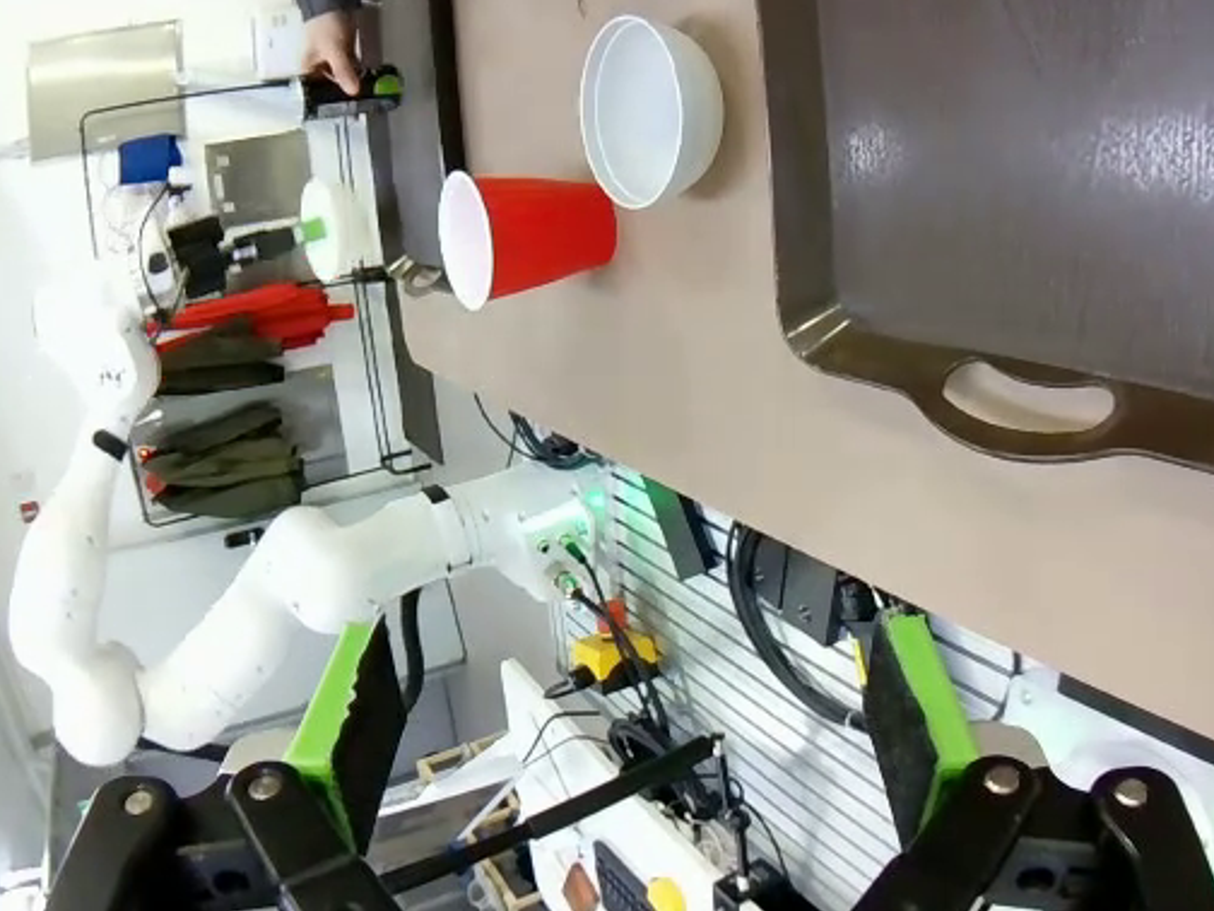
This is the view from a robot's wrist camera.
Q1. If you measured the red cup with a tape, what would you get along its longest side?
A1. Approximately 13.0 centimetres

